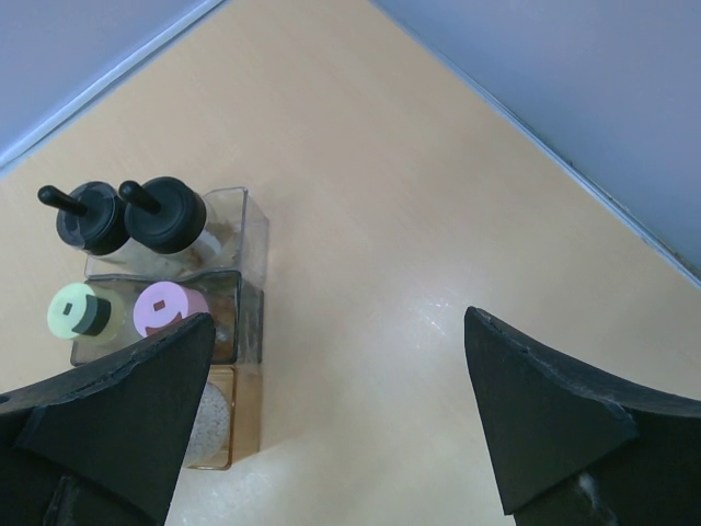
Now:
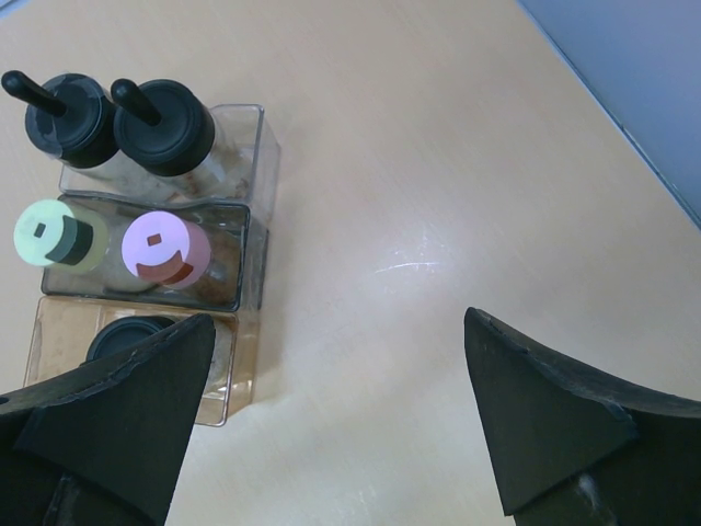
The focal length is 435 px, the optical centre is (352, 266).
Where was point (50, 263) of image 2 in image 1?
[76, 335]
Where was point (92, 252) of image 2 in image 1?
[110, 323]
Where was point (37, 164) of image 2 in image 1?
[68, 259]
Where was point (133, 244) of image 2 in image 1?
[142, 311]
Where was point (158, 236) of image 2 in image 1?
[162, 302]
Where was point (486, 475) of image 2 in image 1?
[484, 499]
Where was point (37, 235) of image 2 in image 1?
[66, 313]
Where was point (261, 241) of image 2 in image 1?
[256, 301]
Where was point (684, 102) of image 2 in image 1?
[603, 136]
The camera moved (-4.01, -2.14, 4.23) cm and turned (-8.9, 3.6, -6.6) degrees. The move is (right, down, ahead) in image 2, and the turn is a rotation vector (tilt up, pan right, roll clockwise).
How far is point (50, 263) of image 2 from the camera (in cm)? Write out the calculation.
In image 1: (76, 335)
Lens distortion: small
With the camera's turn undone = (76, 335) rotated by (8.9, -3.6, 6.6) degrees = (36, 234)
Shift in y = 234 - 263 = -29 px
Pixels from centre = 234 - 266 = -32 px
Depth = (focal length * move down - pixels from centre * move ahead) / shift = (435 * (-2.14) - (-32) * 4.23) / (-29) = (-930.9 - (-135.36)) / (-29) = -795.54 / (-29) = 27.4 cm
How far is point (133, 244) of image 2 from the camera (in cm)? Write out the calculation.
In image 1: (142, 311)
Lens distortion: small
With the camera's turn undone = (142, 311) rotated by (8.9, -3.6, 6.6) degrees = (107, 217)
Shift in y = 217 - 244 = -27 px
Pixels from centre = 217 - 266 = -49 px
Depth = (focal length * move down - pixels from centre * move ahead) / shift = (435 * (-2.14) - (-49) * 4.23) / (-27) = (-930.9 - (-207.27)) / (-27) = -723.63 / (-27) = 26.8 cm
